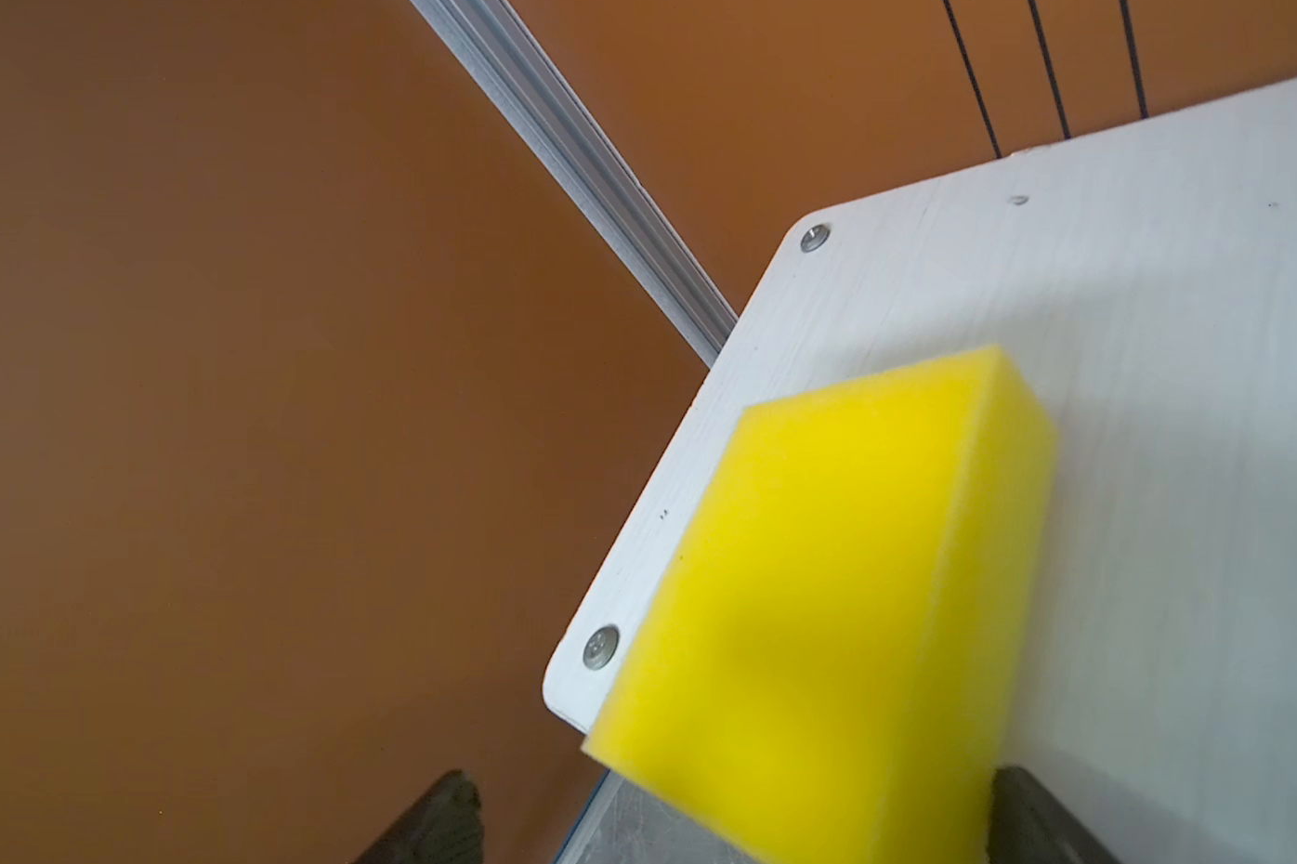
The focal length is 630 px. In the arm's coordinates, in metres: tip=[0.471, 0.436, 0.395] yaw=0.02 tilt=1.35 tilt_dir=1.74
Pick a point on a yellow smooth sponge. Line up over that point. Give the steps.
Yellow smooth sponge: at (805, 707)
Spot straight below the gripper: (745, 814)
Error right in the image ≈ 0.011 m
Error up in the image ≈ 0.013 m
Image right, in the arm's axes = (cos(yaw), sin(yaw)) = (cos(0.02), sin(0.02)) = (1.000, 0.020)
Image up, in the arm's axes = (-sin(yaw), cos(yaw)) = (-0.020, 1.000)
Move = error right × image right + error up × image up = 0.011 × (1.000, 0.020) + 0.013 × (-0.020, 1.000) = (0.011, 0.013) m
Goal = tip + move = (0.471, 0.436) + (0.011, 0.013) = (0.482, 0.449) m
Distance to move = √(0.011² + 0.013²) = 0.017 m
Lined up before the move (within 0.02 m)? 0.017 < 0.02, so yes
